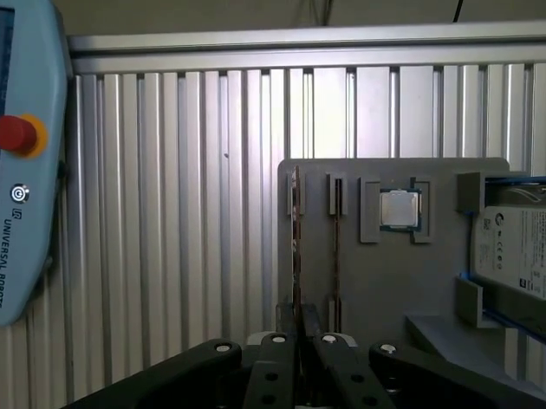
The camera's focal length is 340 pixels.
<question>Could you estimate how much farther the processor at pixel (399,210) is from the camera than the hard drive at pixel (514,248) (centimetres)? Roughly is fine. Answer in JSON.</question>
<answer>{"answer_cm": 5}</answer>
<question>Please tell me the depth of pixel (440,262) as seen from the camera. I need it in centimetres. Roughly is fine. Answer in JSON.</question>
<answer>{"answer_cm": 31}</answer>
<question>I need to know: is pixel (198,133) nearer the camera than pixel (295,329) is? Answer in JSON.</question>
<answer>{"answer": false}</answer>
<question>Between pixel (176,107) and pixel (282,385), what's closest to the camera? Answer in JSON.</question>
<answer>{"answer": "pixel (282,385)"}</answer>
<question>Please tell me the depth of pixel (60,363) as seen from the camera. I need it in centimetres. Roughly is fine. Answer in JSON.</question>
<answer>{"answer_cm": 34}</answer>
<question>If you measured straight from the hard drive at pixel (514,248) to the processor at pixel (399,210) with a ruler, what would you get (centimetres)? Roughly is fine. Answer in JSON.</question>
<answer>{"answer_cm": 9}</answer>
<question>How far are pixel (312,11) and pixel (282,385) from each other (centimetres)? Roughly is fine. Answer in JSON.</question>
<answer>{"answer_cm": 33}</answer>
